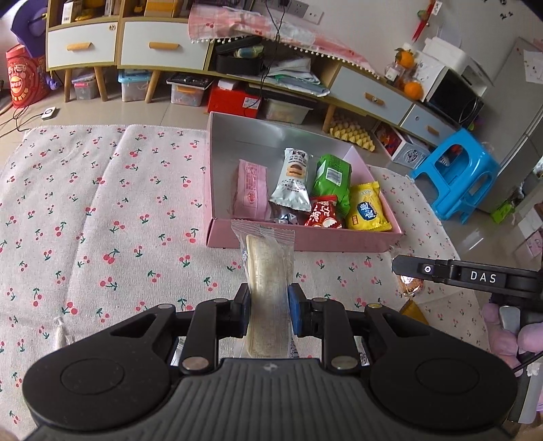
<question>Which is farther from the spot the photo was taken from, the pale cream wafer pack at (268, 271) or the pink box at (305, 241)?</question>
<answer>pink box</answer>
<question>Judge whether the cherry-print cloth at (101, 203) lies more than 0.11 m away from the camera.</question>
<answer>yep</answer>
